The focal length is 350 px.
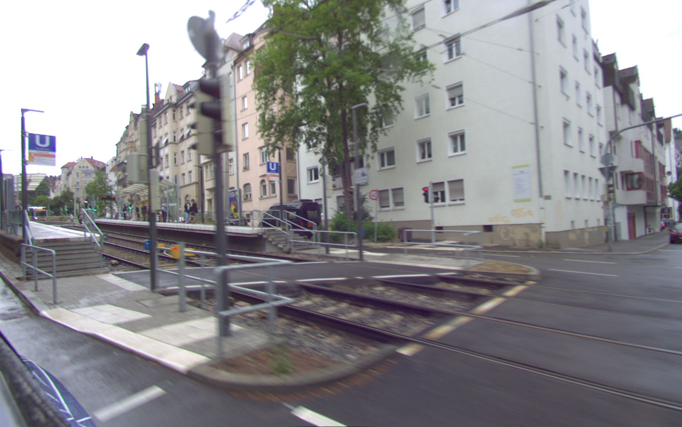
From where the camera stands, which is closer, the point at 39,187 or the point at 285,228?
the point at 285,228

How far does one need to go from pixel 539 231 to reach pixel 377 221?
10.4 metres

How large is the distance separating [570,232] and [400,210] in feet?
31.8

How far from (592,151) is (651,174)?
21012mm

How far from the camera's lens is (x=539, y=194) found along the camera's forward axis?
57.7 ft

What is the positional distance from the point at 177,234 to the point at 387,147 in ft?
49.6

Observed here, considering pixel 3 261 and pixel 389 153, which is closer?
pixel 3 261

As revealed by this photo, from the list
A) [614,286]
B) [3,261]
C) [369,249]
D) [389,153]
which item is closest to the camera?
[614,286]

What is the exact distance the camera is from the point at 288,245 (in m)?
16.0

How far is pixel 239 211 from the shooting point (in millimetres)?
21115

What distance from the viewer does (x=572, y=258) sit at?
525 inches

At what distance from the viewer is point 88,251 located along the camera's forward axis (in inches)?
450

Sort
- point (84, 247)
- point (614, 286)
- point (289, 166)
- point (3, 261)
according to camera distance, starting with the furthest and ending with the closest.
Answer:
point (289, 166), point (3, 261), point (84, 247), point (614, 286)

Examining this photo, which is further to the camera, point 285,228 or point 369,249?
point 369,249

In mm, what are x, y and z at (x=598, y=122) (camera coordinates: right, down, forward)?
(19806, -6562, 26728)

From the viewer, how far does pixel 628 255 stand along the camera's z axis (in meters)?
15.6

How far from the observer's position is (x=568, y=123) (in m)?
19.8

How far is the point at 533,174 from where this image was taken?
17785 mm

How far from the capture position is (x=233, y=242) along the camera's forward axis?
62.6 ft

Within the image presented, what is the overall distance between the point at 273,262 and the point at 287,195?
69.9 feet

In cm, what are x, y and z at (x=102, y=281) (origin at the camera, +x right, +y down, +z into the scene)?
(-612, 177, 930)

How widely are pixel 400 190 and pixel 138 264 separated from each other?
1598 centimetres

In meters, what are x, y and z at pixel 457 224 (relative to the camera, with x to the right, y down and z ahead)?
(7.14, 0.69, 20.74)
